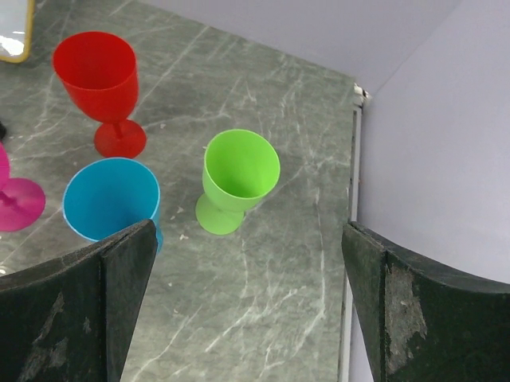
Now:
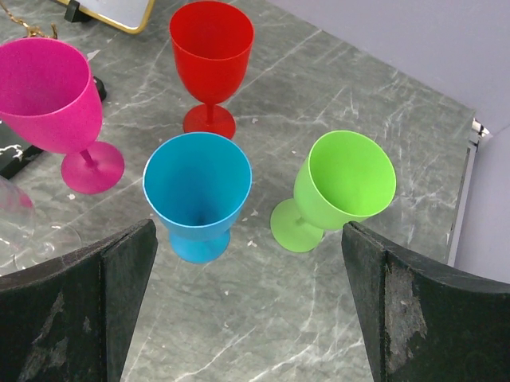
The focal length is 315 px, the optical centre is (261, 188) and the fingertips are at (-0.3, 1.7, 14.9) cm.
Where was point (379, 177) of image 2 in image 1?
[269, 162]
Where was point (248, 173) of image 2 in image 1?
[156, 185]
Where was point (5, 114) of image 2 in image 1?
out of view
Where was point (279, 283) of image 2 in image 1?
[214, 264]
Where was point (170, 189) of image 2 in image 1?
[92, 211]
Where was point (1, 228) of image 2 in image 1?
out of view
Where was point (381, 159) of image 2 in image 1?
[266, 148]
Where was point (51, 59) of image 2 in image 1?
out of view
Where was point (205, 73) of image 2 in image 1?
[99, 102]
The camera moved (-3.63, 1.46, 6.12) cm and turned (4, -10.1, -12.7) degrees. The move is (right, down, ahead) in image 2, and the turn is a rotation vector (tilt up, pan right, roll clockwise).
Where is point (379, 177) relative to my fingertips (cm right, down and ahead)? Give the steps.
Match in image 1: (269, 162)
Lens distortion: small
With the camera's turn undone = (269, 162) rotated by (-4, 10.1, 12.7) degrees = (328, 192)
Disparity in x = 328 - 379 = -51 px
Pixels from centre = 328 - 261 = 67 px
Depth = (focal length · move right - pixels from centre · move ahead) / disparity = (315 · (-3.63) - 67 · 6.12) / (-51) = (-1143.45 - 410.04) / (-51) = -1553.49 / (-51) = 30.5 cm
Right of the camera = (x - centre x) · depth / focal length = (379 - 261) · 30.5 / 315 = 11.4 cm
Down from the camera = (y - centre y) · depth / focal length = (177 - 188) · 30.5 / 315 = -1.1 cm
Offset = (right, down, depth) - fingertips = (11.4, -1.1, 30.5) - (-0.3, 1.7, 14.9) = (11.7, -2.8, 15.6) cm
Between the fingers? no
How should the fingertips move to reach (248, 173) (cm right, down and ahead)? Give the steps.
Match in image 1: (156, 185)
Lens distortion: small
With the camera's turn undone = (156, 185) rotated by (-4, 10.1, 12.7) degrees = (215, 190)
Disparity in x = 215 - 248 = -33 px
Pixels from centre = 215 - 261 = -46 px
Depth = (focal length · move right - pixels from centre · move ahead) / disparity = (315 · (-3.63) - (-46) · 6.12) / (-33) = (-1143.45 - (-281.52)) / (-33) = -861.93 / (-33) = 26.1 cm
Right of the camera = (x - centre x) · depth / focal length = (248 - 261) · 26.1 / 315 = -1.1 cm
Down from the camera = (y - centre y) · depth / focal length = (173 - 188) · 26.1 / 315 = -1.2 cm
Offset = (right, down, depth) - fingertips = (-1.1, -1.2, 26.1) - (-0.3, 1.7, 14.9) = (-0.8, -2.9, 11.2) cm
Between the fingers? no
